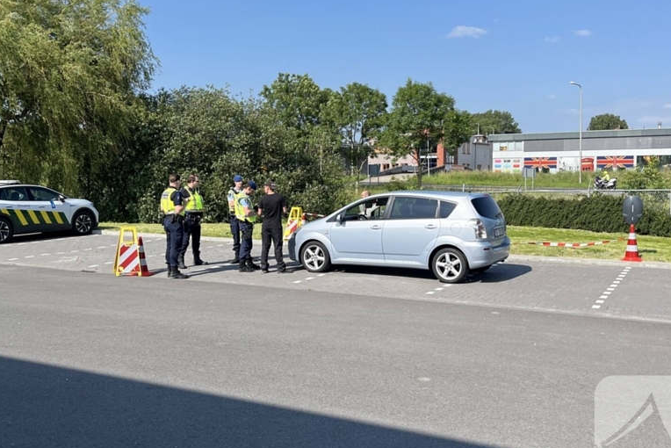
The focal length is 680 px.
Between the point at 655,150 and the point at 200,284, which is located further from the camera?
the point at 655,150

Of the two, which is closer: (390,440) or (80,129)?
(390,440)

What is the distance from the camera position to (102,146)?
78.1 feet

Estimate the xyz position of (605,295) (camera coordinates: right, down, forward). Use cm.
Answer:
(429, 114, 1079)

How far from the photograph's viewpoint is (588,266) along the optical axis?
47.3ft

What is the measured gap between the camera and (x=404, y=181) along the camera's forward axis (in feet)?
179

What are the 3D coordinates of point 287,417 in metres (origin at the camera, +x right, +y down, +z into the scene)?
(-0.35, 1.43, 5.05)

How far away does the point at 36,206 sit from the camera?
18.4 metres

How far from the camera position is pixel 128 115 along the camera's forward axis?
80.3 ft

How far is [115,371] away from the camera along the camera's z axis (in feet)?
20.4

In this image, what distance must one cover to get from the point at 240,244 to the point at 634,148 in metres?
63.9

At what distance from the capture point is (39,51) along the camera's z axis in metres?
21.6

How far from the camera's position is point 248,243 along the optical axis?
13.3 meters

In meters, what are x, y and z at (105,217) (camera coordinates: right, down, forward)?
(-8.57, -0.25, 25.64)

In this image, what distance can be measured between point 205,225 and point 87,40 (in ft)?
27.1

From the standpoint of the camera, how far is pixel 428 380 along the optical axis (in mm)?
5959

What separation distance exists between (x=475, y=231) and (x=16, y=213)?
12467mm

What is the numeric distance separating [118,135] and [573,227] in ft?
54.4

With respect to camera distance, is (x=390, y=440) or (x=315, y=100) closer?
(x=390, y=440)

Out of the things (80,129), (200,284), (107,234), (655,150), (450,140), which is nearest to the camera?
(200,284)

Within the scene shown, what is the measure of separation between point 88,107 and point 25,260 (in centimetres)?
1030

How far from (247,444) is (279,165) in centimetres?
2074

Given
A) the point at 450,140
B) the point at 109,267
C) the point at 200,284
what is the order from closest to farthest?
the point at 200,284 → the point at 109,267 → the point at 450,140
